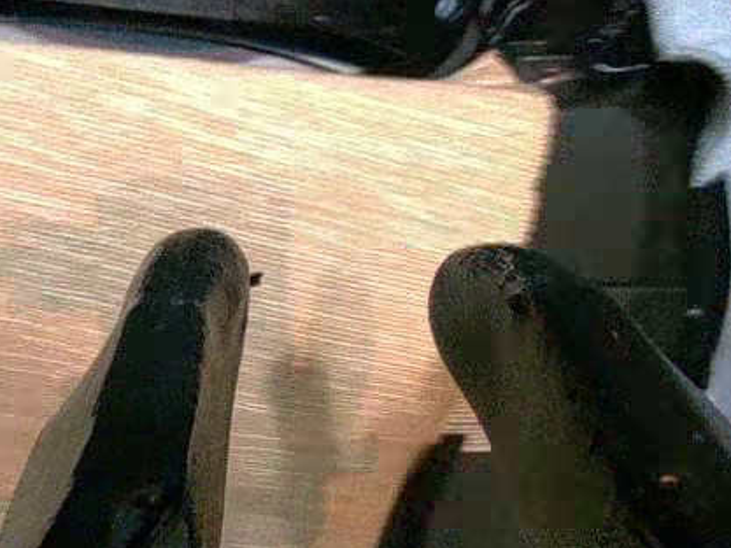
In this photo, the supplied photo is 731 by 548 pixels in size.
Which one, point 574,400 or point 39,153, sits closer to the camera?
point 574,400

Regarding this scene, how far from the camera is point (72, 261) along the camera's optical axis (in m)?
0.17

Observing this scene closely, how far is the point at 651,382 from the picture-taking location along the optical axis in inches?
2.74

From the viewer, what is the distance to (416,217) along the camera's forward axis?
165 millimetres

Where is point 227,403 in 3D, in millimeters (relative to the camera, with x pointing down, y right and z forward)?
(15, -16, 82)

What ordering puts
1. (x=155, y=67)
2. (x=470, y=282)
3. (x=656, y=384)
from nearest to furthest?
(x=656, y=384) → (x=470, y=282) → (x=155, y=67)

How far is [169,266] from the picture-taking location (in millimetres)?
86

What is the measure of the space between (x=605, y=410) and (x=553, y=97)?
0.367ft

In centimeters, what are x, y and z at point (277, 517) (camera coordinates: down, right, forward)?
(6.3, -2.3, 19.0)

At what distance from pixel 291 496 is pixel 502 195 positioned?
3.68 inches

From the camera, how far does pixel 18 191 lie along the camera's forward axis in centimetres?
16.3

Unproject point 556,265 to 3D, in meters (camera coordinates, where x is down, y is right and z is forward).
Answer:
(-0.001, 0.023, 0.089)

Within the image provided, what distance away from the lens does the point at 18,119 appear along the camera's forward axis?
159 millimetres

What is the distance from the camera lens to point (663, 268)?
18.6 cm

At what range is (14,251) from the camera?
16.7 centimetres

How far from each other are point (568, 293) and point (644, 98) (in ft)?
0.35

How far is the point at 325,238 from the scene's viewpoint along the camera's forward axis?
16.3 centimetres

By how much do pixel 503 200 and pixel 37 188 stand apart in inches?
4.37

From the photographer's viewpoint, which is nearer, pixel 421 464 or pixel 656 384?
pixel 656 384

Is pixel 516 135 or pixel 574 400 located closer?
pixel 574 400

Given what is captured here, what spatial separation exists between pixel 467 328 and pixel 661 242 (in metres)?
0.10

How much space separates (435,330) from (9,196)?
109mm

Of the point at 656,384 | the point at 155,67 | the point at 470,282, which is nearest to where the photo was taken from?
the point at 656,384
